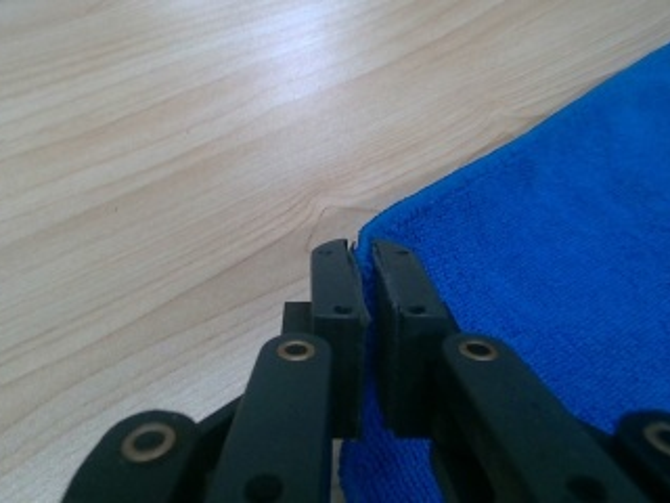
Which is closer to the camera if you compare point (122,114) and point (589,321)? point (589,321)
How far are point (633,313) and the cloth seen at (601,242) from each other? I need it in cm. Digits only. 3.1
In terms of distance from the camera, by what margin does point (38,45) exceed point (518,422)? I need it in cm. Digits only. 13.1
Would you say the cloth seen at (601,242) sits under 7 cm away from the camera? Reply YES or NO. NO
So how much further back is point (369,91) than point (633,313), then? I need it in cm. Digits only. 5.7
